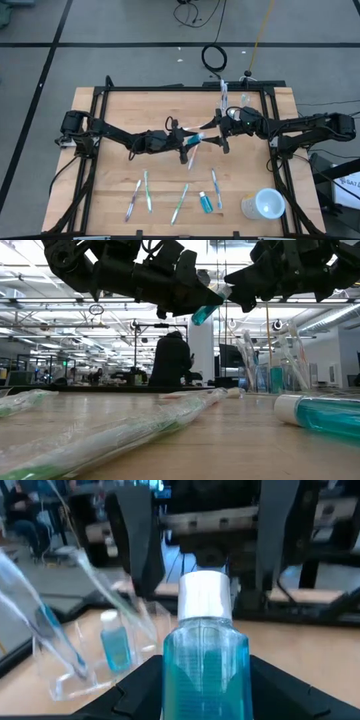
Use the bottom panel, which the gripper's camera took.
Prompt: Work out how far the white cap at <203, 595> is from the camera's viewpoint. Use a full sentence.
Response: From the viewpoint of this photo, the white cap at <203, 595> is 0.098 metres away.

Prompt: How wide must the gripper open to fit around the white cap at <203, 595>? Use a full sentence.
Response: The estimated width of the white cap at <203, 595> is 0.022 metres.

